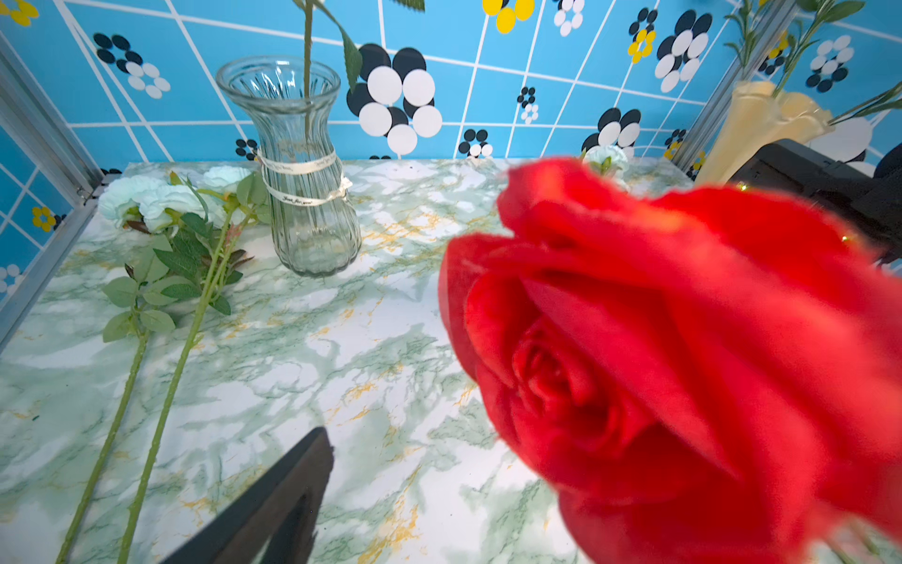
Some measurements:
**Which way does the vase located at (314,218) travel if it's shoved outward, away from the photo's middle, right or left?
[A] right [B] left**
[B]

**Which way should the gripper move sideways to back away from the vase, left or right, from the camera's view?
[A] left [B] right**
[B]

